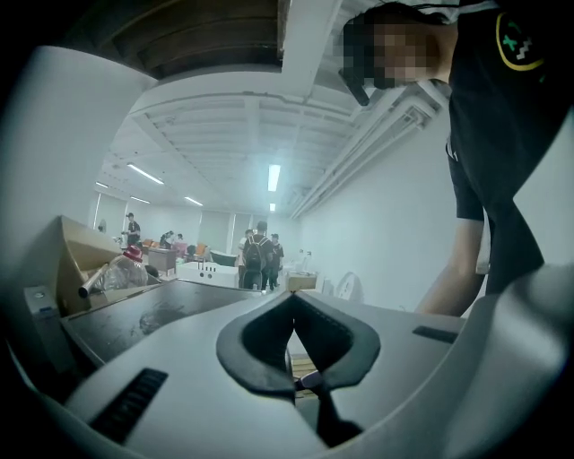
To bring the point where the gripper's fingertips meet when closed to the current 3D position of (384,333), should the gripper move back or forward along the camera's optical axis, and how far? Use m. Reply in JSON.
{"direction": "back", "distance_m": 0.071}

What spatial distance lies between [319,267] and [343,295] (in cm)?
125.7

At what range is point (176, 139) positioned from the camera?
167.6cm

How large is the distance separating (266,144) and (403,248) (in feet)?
7.648

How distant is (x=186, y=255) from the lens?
4516mm

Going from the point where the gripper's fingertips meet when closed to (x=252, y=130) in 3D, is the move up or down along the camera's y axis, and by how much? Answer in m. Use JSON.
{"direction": "up", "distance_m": 1.282}

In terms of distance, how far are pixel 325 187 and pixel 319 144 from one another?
0.963 metres

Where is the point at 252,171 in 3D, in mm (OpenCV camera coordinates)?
(-797, -1264, 2855)

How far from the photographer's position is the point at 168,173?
2739 millimetres

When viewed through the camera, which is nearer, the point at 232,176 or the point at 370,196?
the point at 370,196

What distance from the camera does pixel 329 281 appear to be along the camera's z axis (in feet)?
8.249

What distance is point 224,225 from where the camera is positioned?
445.0 centimetres

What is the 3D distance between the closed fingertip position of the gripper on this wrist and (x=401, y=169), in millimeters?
1794

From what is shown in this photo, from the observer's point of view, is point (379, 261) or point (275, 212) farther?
point (275, 212)

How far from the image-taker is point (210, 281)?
8.556 ft

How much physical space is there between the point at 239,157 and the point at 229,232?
112.86 inches

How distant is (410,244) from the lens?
1057 millimetres

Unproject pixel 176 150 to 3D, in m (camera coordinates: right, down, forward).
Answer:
(-2.162, -1.509, 1.961)

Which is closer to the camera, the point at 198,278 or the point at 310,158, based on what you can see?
the point at 310,158

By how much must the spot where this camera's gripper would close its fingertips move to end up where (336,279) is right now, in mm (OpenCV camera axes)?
(892, 898, 2225)

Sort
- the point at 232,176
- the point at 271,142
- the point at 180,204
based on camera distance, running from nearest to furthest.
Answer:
the point at 271,142 → the point at 232,176 → the point at 180,204

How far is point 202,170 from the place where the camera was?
286.2 cm

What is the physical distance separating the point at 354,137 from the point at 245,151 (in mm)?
1791

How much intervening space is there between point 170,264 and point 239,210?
2.816 meters

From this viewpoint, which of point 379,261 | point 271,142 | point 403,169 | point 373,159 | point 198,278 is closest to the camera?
point 403,169

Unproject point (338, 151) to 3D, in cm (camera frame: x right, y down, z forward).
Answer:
(80.9, -123.5, 192.8)

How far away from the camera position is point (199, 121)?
1.399 metres
